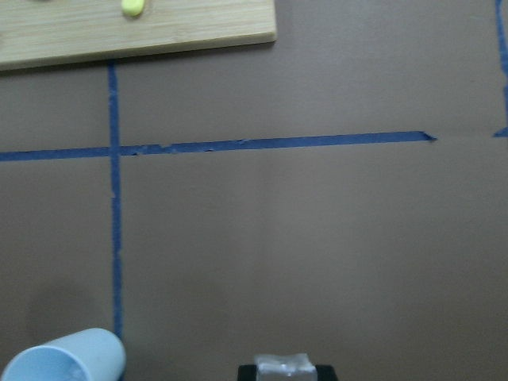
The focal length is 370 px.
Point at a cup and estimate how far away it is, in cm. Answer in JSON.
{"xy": [89, 355], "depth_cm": 29.6}
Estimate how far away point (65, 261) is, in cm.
37.3
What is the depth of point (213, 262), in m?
0.36
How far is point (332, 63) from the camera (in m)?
0.37
